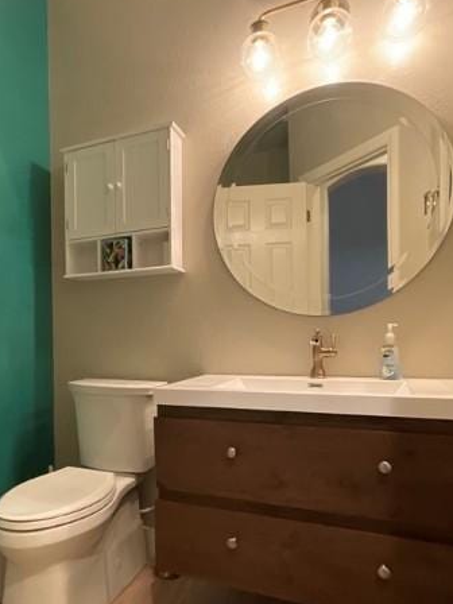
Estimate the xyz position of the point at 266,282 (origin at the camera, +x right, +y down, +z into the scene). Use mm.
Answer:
(150, -68, 1770)

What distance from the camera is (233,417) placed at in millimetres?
1240

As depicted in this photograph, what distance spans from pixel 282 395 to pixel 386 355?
53 centimetres

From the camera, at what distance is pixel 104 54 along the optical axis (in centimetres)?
209

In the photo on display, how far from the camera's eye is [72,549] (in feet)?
3.92

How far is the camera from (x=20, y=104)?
6.39 feet

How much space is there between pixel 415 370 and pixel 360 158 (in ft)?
2.70

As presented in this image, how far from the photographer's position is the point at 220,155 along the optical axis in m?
1.88

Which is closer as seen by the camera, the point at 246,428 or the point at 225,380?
the point at 246,428

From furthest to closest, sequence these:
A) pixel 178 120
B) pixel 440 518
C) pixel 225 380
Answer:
pixel 178 120 > pixel 225 380 > pixel 440 518

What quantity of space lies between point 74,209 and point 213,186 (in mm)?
657

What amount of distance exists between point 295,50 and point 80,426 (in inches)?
70.2

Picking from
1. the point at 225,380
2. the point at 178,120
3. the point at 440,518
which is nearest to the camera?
the point at 440,518

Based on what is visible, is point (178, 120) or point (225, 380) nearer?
point (225, 380)

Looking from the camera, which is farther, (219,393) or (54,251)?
(54,251)

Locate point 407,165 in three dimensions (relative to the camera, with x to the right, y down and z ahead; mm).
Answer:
(638, -480, 1678)

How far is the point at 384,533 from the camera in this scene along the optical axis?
1099 millimetres

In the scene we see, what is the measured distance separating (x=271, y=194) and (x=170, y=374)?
34.7 inches

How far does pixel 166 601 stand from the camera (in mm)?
1428

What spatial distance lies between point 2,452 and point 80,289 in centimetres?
85

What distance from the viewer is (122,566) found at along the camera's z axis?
1.50 meters

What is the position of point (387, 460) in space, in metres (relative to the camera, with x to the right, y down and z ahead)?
(0.41, 0.43, 1.11)

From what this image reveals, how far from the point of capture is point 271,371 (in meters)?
1.73
